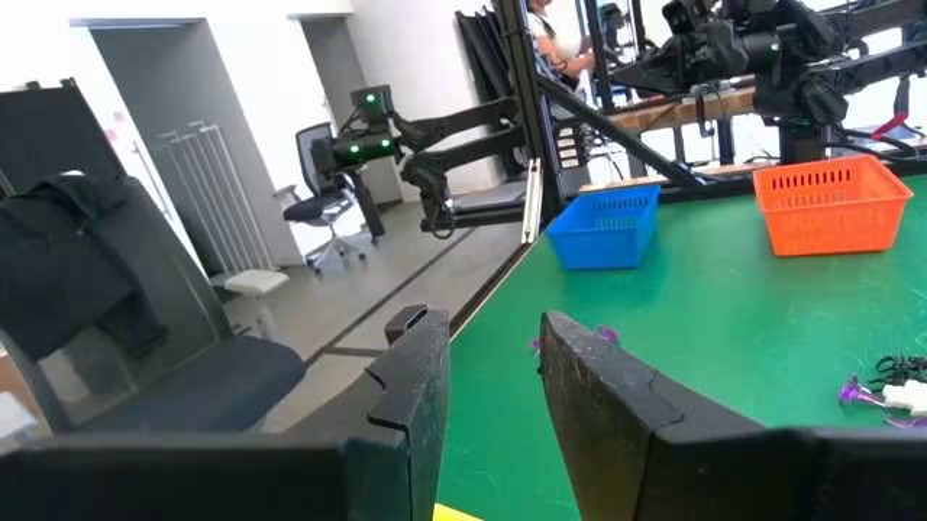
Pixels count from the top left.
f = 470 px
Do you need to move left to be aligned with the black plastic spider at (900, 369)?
Nope.
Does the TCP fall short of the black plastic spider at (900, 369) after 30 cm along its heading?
Nope.
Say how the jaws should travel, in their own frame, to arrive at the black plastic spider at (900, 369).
Right by 26.3 cm, down by 11.1 cm and forward by 15.1 cm.
